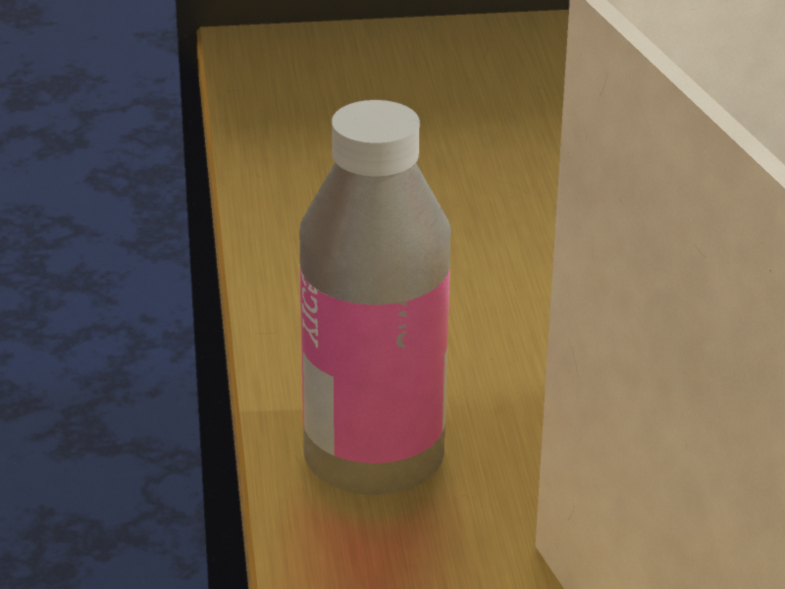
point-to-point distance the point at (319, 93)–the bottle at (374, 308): 32 centimetres
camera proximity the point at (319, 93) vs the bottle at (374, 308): the bottle at (374, 308)
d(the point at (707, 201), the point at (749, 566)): 10 centimetres
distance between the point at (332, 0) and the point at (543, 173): 19 centimetres
